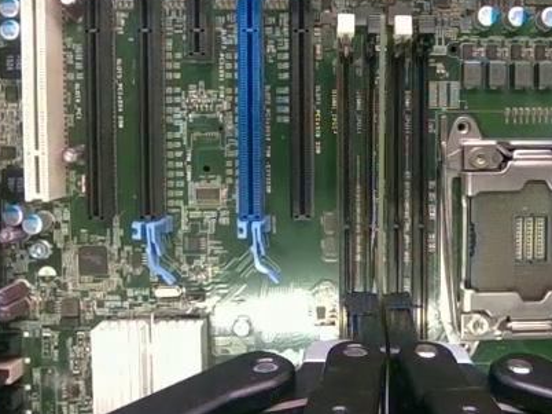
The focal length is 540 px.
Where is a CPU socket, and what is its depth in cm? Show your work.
Pixel: (533, 264)
Edge pixels: (534, 337), (536, 140)
Size in the image = sqrt((536 - 534)^2 + (337 - 140)^2) = 197 px
True size: about 8.4 cm
Distance = focal length * true size / size in the image = 540 * 8.4 / 197 = 23.0 cm
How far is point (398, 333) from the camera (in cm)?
12.5
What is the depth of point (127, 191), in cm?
22.4
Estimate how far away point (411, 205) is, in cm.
22.8
